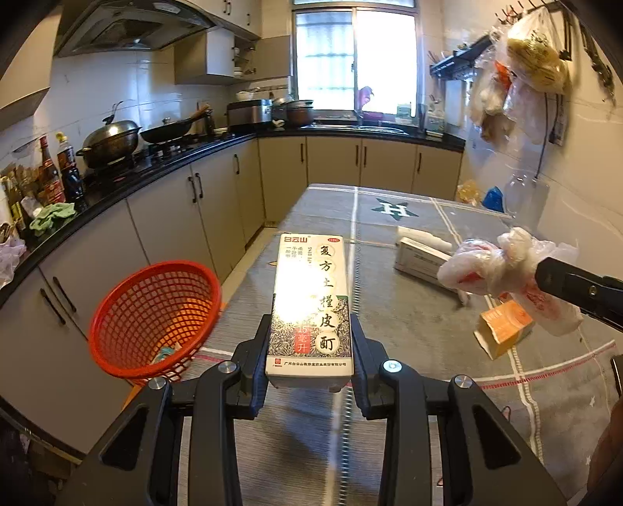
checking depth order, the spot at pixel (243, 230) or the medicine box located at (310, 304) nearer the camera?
the medicine box located at (310, 304)
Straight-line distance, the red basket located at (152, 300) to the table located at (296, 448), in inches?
12.8 in
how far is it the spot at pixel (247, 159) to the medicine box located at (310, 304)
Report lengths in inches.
60.9 in
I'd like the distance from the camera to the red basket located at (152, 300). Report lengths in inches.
13.0 in
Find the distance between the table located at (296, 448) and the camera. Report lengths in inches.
5.5 in
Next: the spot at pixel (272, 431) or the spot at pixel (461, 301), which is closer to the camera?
the spot at pixel (272, 431)
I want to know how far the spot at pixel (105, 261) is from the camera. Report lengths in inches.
21.8 in
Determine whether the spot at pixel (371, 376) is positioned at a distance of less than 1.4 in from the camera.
no
